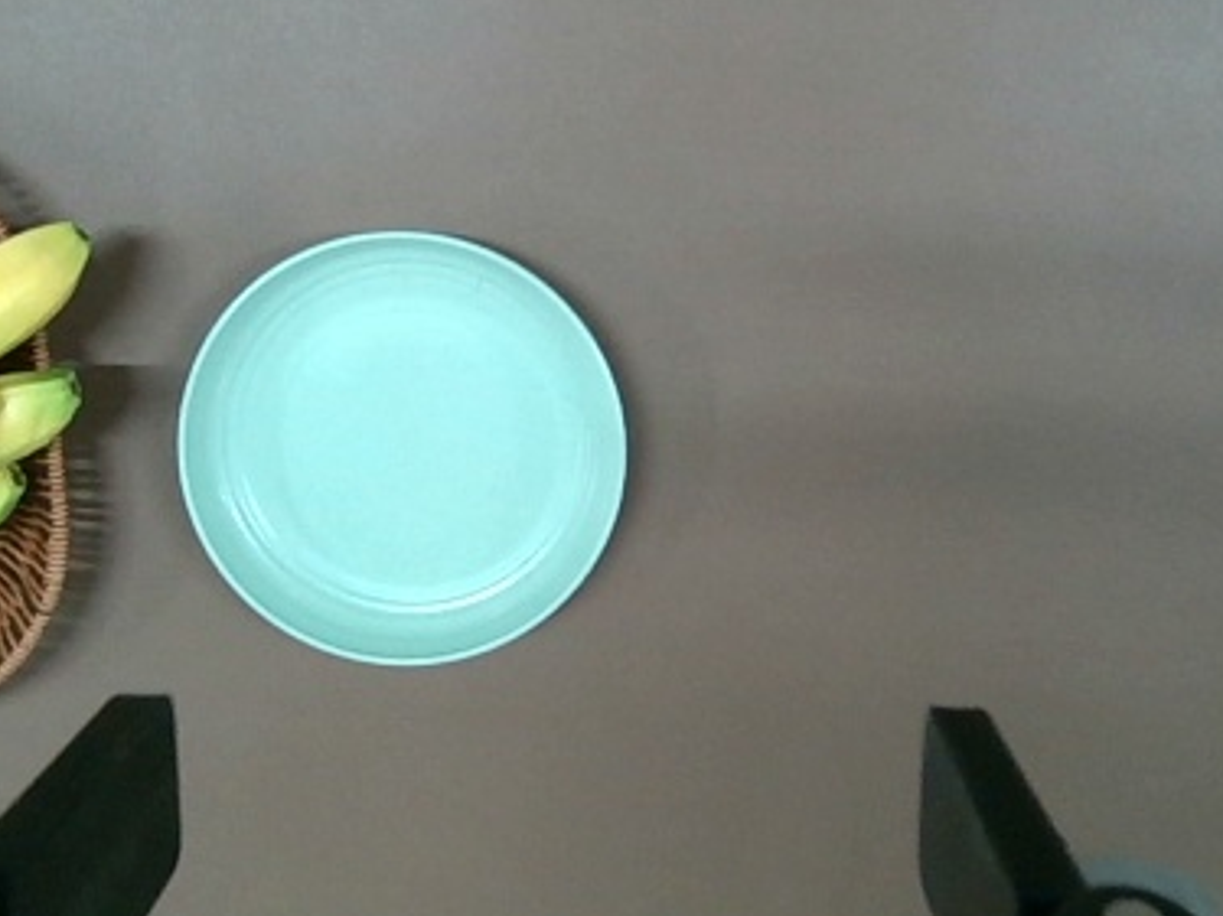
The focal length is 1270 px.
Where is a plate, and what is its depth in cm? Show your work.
Pixel: (406, 448)
Edges: (177, 449), (627, 449)
Size in pixels = 627 - 177 = 450 px
Physical size ≈ 20.0 cm
Distance = focal length × physical size / size in pixels = 1270 × 20.0 / 450 = 56.4 cm
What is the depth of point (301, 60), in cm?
55.9
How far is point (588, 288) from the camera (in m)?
0.576
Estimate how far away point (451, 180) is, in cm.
56.8
